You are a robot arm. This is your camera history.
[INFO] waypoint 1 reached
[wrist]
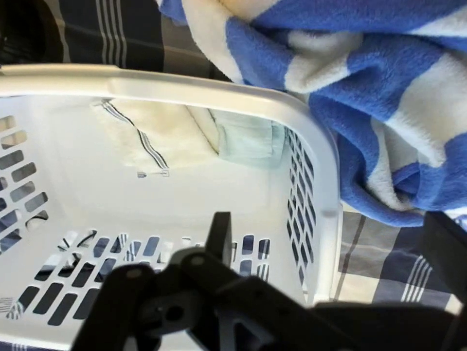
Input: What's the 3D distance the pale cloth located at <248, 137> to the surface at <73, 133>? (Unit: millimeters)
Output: 318 millimetres
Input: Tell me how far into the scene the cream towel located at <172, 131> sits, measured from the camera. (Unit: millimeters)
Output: 606 millimetres
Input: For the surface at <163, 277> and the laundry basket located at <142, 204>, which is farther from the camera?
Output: the laundry basket located at <142, 204>
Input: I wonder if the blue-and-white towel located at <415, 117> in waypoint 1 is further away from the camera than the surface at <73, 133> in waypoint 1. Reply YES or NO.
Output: NO
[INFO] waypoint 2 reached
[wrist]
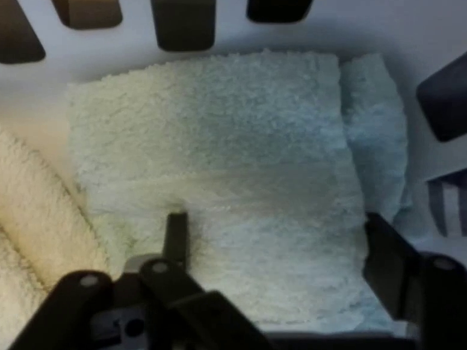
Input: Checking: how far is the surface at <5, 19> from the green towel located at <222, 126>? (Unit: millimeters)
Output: 80 millimetres
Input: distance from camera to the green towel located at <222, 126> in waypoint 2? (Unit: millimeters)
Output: 152 millimetres
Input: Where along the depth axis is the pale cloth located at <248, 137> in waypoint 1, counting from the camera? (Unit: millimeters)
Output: 633 millimetres
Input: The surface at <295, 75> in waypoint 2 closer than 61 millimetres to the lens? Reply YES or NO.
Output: NO
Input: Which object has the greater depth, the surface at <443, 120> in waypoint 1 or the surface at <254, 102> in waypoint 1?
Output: the surface at <254, 102> in waypoint 1
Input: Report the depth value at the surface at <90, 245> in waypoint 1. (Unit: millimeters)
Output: 705 millimetres
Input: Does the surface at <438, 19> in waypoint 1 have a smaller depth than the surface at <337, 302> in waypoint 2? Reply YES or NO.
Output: NO
